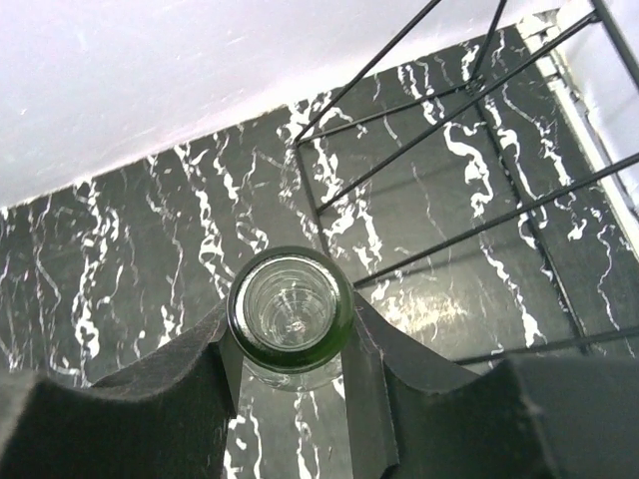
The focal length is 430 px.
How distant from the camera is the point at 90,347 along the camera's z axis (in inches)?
17.51

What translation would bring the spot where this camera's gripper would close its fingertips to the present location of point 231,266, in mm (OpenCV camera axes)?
(-77, 9, 298)

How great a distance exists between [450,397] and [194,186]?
1.511ft

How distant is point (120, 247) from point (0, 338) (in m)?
0.169

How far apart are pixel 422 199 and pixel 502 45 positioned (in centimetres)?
19.0

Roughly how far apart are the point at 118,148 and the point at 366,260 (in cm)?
30.0

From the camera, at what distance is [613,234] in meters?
0.408

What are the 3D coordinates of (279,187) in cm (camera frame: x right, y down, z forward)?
(-4.4, -5.6, 46.1)

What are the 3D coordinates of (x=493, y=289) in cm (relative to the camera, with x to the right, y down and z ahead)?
(16.2, 4.7, 40.9)

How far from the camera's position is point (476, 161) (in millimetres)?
440

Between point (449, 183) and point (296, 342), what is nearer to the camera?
point (296, 342)

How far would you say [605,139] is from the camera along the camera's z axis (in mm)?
435

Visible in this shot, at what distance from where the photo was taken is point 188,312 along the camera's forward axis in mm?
440

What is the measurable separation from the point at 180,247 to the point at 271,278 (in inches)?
14.11

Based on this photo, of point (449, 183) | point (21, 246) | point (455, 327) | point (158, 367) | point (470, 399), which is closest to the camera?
point (470, 399)

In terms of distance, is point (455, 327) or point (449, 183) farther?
point (449, 183)

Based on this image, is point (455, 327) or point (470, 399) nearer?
point (470, 399)

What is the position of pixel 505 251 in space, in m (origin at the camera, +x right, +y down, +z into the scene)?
(0.175, 0.012, 0.416)

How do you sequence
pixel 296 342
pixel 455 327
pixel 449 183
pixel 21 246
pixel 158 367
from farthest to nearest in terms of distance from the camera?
pixel 21 246 > pixel 449 183 > pixel 455 327 > pixel 296 342 > pixel 158 367

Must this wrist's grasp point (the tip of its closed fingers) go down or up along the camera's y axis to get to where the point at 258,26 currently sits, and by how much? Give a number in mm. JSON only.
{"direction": "up", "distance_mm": 211}

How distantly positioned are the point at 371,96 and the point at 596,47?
22.3 centimetres

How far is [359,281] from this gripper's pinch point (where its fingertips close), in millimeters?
280

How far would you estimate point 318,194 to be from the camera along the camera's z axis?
1.487 ft

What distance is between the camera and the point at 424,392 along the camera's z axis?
58mm

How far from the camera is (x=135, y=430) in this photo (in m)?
0.047

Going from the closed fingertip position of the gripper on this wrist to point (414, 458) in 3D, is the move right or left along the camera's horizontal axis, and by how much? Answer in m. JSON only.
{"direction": "right", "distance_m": 0.028}

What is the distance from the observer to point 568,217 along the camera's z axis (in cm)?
41.6
